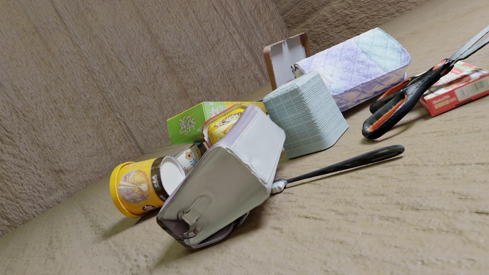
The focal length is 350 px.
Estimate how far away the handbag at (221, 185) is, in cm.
48.8
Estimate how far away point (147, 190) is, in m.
0.66
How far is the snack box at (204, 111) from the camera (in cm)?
88.9
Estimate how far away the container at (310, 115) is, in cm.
57.8
